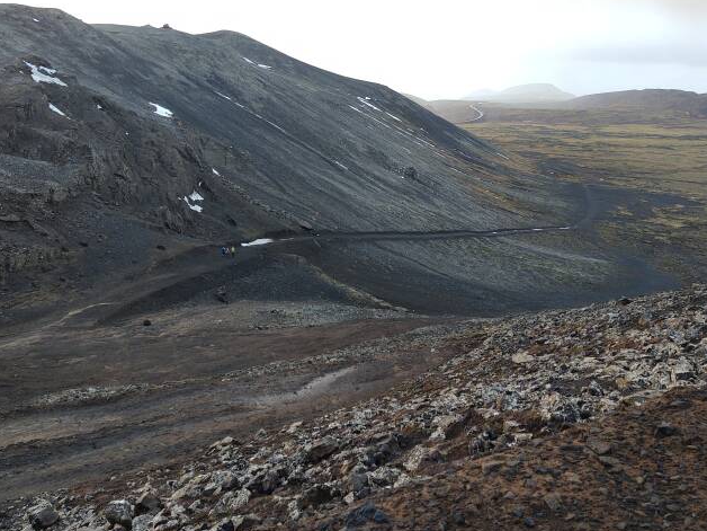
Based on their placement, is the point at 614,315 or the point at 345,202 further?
the point at 345,202

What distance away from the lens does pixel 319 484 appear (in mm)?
10529

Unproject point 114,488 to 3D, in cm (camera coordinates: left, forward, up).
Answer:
(546, 1344, -508)

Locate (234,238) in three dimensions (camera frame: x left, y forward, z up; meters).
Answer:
(9.04, 44.04, 2.08)

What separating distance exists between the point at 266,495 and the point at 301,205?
45.3 m

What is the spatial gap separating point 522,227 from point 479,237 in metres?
11.9

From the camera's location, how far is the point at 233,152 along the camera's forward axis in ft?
195

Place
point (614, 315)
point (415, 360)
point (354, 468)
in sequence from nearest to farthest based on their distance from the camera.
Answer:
point (354, 468) → point (614, 315) → point (415, 360)

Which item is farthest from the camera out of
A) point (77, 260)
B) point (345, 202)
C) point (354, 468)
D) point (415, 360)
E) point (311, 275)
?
point (345, 202)

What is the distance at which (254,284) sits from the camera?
3784cm

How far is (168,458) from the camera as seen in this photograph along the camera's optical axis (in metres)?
15.4

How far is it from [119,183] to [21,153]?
631 centimetres

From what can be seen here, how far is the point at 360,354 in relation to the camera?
24812mm

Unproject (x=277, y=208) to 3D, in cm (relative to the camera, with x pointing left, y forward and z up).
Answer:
(685, 5197, 519)

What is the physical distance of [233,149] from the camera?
5985cm

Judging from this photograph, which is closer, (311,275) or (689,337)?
(689,337)

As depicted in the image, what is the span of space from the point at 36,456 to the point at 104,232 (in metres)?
22.7

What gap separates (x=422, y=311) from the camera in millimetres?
40447

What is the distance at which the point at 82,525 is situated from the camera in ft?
38.2

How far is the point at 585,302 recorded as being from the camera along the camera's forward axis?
47.9 metres

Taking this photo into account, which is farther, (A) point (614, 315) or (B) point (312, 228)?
(B) point (312, 228)

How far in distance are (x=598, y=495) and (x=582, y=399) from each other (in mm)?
3222

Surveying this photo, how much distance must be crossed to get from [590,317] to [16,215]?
3067 centimetres
